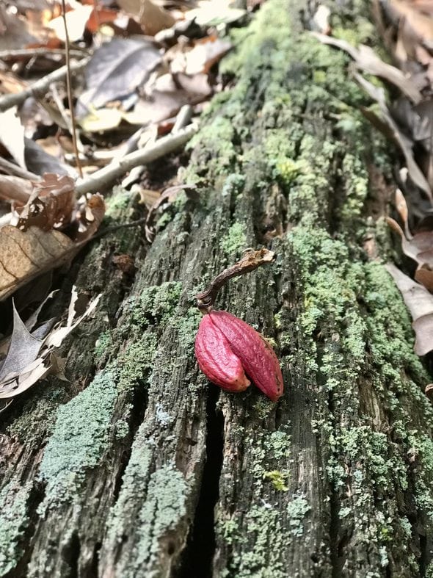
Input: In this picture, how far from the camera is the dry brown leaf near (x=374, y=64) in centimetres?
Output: 40.9 cm.
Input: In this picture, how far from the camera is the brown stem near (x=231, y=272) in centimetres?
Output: 25.5 cm.
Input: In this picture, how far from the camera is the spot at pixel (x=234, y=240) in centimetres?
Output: 29.8 cm.
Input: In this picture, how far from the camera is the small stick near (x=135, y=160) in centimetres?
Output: 35.0 cm.
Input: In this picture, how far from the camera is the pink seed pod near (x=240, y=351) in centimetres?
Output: 24.8 cm.
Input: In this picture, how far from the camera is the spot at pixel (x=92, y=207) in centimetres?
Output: 30.9 cm.
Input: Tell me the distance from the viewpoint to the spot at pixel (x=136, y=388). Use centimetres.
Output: 25.1 cm.
